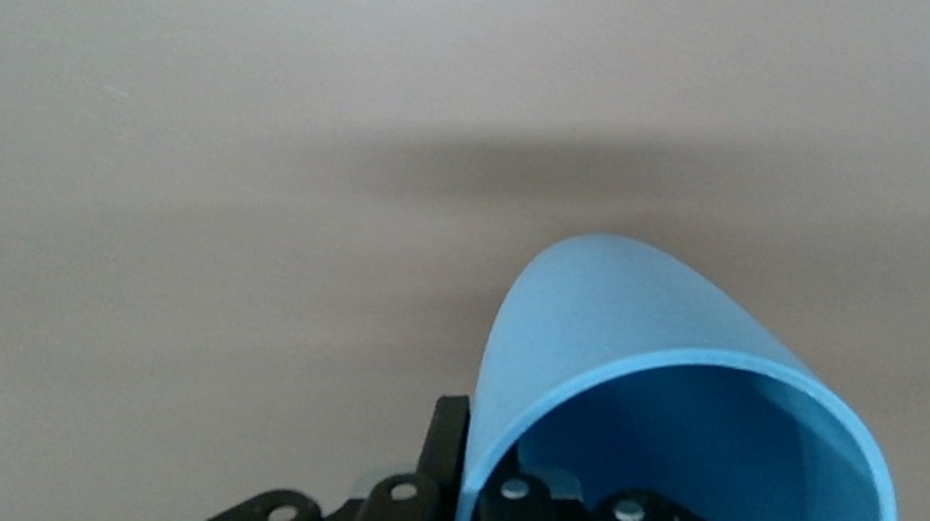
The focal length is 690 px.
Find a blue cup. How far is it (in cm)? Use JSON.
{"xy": [632, 417], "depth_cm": 20.7}
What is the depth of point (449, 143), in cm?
32.6
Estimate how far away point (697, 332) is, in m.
0.123
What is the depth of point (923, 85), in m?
0.331
